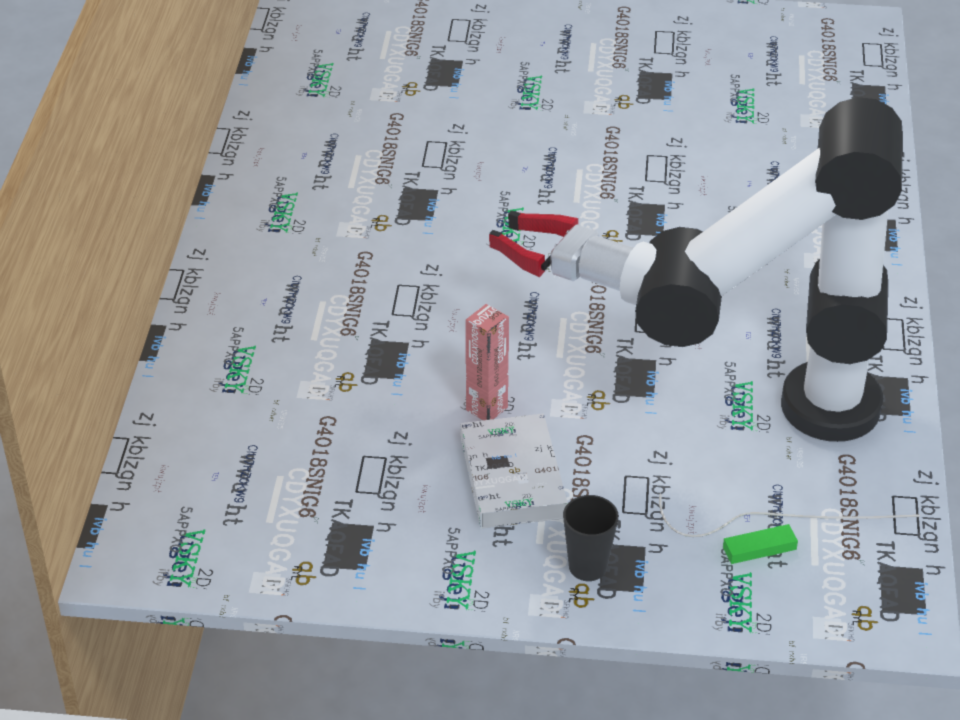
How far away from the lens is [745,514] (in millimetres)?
2712

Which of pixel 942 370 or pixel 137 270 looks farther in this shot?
pixel 942 370

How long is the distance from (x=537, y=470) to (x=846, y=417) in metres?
0.45

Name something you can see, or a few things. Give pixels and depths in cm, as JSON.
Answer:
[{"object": "box", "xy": [487, 362], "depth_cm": 276.1}]

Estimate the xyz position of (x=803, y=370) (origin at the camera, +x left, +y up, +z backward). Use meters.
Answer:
(-0.471, -0.015, -2.874)

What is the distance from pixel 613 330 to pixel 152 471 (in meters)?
0.72

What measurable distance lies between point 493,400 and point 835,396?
1.590 ft

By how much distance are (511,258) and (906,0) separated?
2.68 metres

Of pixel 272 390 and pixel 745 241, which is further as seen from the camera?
pixel 272 390

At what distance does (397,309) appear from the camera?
302.3cm

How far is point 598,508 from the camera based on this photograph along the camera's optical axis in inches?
102.74

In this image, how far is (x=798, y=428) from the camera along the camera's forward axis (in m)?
2.83

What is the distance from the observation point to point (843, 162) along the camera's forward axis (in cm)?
249.5

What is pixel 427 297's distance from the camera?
3043 millimetres

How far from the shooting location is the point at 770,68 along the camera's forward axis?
11.448 feet

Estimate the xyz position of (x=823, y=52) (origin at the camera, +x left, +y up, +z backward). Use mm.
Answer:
(-613, 549, -3525)

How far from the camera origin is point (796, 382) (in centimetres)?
285.5

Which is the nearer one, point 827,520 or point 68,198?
point 68,198
